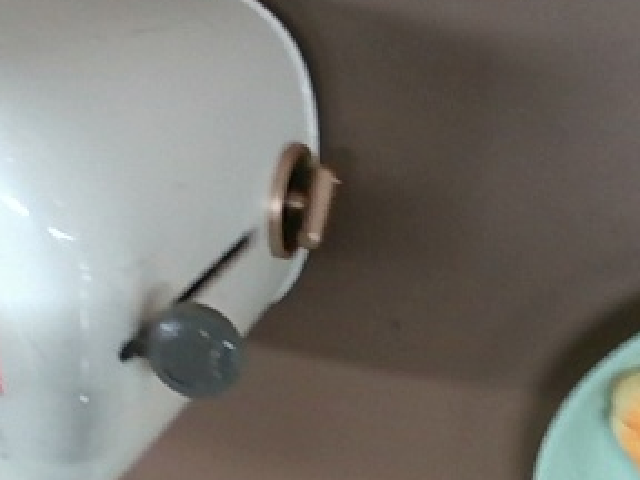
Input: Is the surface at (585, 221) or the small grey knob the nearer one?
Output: The small grey knob
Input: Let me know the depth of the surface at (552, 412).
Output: 343 millimetres
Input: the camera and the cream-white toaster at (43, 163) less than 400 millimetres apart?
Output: Yes
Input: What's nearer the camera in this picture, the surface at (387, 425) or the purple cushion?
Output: I can't answer that: there isn't a purple cushion in the photo.
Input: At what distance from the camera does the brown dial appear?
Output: 290 millimetres
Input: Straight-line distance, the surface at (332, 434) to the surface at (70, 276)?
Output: 218 millimetres
